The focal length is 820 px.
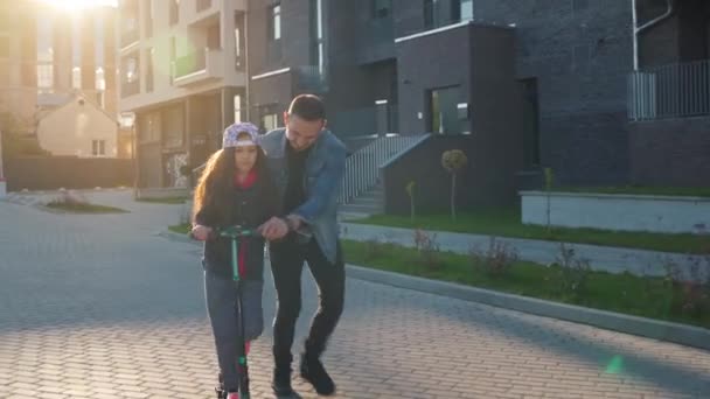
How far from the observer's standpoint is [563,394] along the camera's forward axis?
545cm

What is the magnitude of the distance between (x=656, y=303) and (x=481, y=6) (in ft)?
51.7

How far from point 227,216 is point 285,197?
0.48m

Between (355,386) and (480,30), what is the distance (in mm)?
16812

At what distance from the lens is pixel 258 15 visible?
110ft

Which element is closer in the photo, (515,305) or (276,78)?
(515,305)

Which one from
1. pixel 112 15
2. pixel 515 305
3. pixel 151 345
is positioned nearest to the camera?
pixel 151 345

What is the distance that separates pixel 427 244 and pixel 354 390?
235 inches

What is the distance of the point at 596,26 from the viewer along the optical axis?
19375 millimetres

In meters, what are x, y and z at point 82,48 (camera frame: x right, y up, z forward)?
(-25.76, 14.29, 77.00)

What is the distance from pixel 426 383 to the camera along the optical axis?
5.71 m

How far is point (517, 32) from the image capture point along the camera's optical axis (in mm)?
21453

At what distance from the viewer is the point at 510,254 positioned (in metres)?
10.5

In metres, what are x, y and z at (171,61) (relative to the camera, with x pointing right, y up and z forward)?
(-9.09, 6.84, 40.28)

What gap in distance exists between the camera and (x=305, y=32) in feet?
97.2

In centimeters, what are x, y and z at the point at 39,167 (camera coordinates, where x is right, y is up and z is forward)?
(-1995, 203, 5147)

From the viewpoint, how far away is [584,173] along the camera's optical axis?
65.1 feet

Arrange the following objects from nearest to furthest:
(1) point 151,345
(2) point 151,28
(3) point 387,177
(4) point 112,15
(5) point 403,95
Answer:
1. (1) point 151,345
2. (3) point 387,177
3. (5) point 403,95
4. (2) point 151,28
5. (4) point 112,15

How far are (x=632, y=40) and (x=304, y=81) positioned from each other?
13.3 meters

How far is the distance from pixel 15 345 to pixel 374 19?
22428 millimetres

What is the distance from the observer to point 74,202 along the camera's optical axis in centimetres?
2823

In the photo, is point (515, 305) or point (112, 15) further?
point (112, 15)
